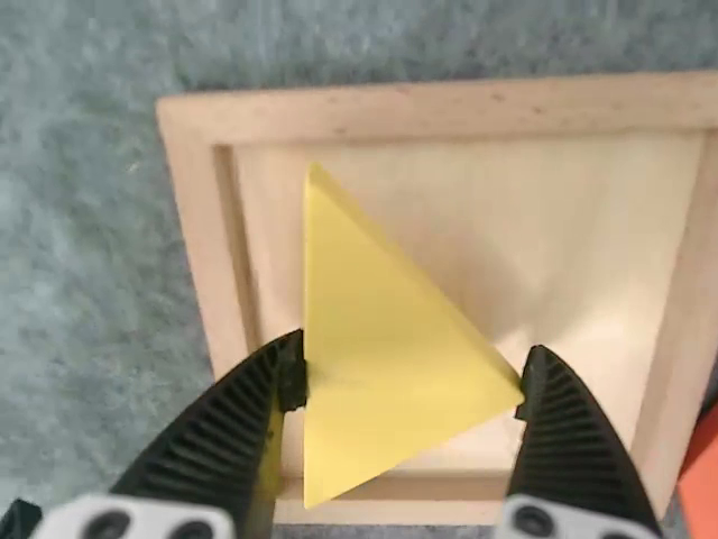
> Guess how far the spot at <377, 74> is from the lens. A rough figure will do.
Depth: 11 cm.
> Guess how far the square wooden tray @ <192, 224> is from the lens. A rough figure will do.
Depth: 11 cm.
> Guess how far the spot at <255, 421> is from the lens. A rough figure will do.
Depth: 9 cm.
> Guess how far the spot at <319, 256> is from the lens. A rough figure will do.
Depth: 10 cm.
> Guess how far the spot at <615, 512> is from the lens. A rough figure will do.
Depth: 8 cm.
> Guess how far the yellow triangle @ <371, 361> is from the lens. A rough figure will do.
Depth: 11 cm.
